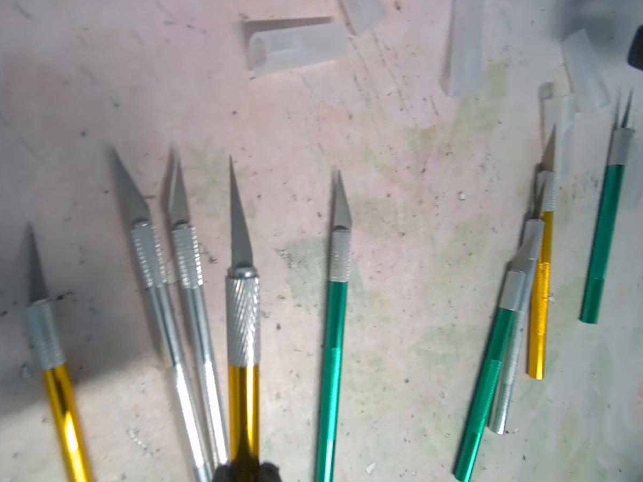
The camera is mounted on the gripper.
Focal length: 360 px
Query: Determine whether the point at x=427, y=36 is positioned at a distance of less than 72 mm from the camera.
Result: no
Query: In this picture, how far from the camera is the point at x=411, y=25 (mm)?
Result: around 171 mm
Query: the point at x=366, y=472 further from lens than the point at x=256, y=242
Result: yes
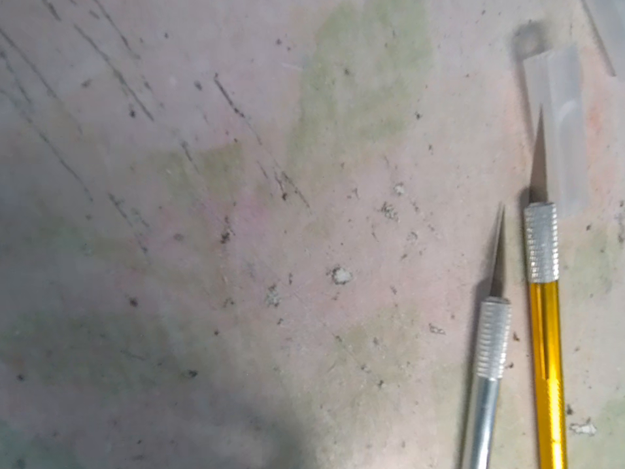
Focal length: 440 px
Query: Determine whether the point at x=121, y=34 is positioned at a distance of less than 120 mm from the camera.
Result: yes
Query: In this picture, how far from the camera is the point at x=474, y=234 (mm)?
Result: around 116 mm
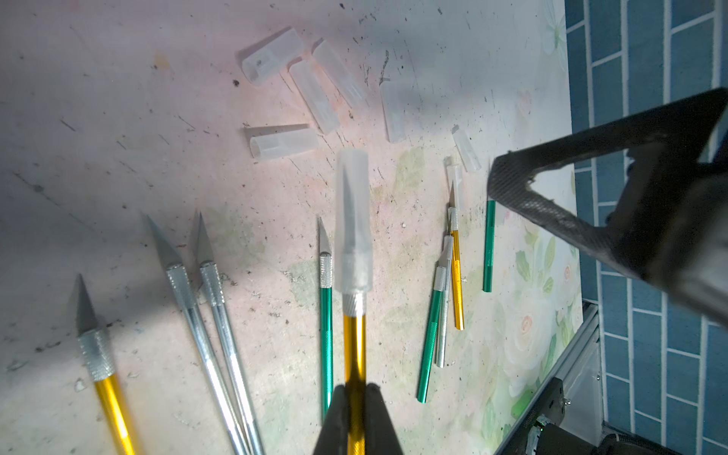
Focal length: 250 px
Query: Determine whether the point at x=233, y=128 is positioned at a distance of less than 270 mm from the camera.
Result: yes
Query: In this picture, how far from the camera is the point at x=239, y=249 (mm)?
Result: around 141 mm
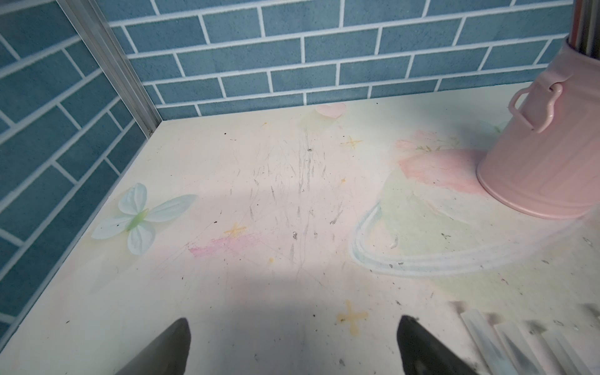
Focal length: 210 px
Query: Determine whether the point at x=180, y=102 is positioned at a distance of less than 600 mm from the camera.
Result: yes
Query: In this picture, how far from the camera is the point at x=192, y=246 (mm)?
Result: around 209 mm
